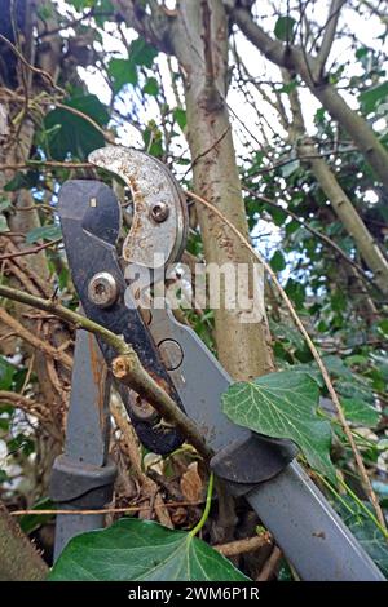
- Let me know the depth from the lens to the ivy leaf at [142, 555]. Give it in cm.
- About 27.9 cm.
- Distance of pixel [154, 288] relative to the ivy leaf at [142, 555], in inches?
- About 5.5 in.
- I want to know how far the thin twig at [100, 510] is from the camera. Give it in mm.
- About 330 mm.
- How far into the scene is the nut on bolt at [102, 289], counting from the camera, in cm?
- About 33.2 cm.
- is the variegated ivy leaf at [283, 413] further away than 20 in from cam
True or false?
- False.
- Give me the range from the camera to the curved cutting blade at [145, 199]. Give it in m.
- About 0.349 m.
